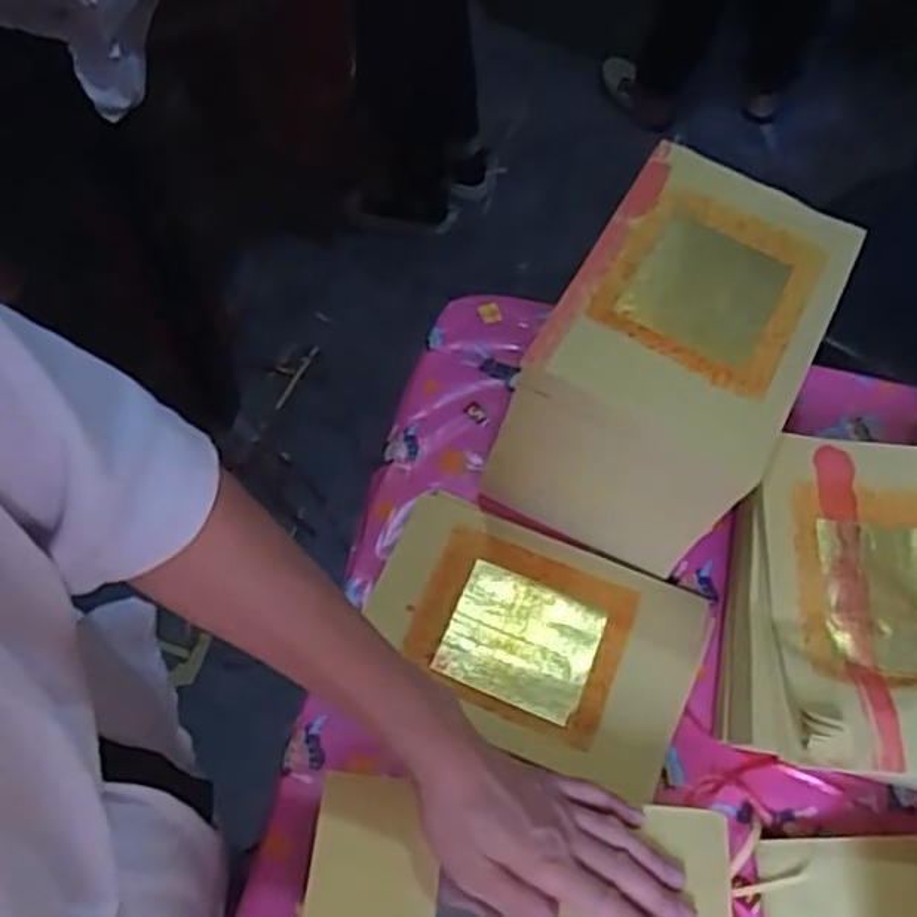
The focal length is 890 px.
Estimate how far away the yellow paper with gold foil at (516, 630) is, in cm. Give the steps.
Edges: (374, 585), (684, 709)
Real size: about 24.1 cm
Size in pixels = sqrt((684 - 374)^2 + (709 - 585)^2) = 334 px
Distance from the camera = focal length * real size / size in pixels = 890 * 24.1 / 334 = 64.2 cm
